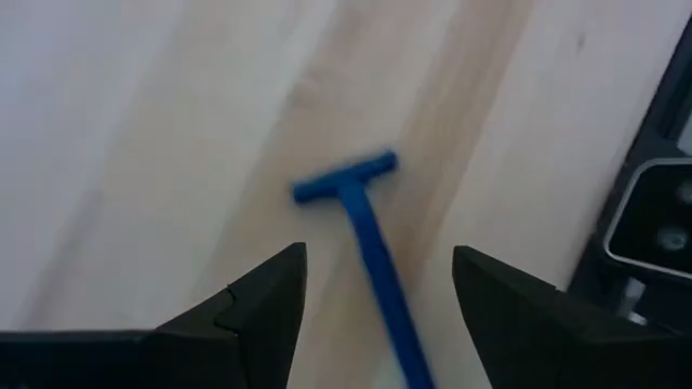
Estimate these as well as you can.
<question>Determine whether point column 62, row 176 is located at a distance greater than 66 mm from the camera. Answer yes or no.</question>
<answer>Yes</answer>
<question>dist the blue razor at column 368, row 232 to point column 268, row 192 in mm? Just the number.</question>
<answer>42</answer>
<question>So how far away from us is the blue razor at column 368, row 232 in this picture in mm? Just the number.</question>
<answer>140</answer>
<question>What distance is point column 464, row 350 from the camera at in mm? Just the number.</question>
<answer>151</answer>
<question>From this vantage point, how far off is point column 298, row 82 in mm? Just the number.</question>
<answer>136</answer>
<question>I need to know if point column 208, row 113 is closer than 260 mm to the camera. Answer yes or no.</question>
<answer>Yes</answer>
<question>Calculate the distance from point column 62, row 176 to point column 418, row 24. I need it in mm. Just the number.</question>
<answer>147</answer>
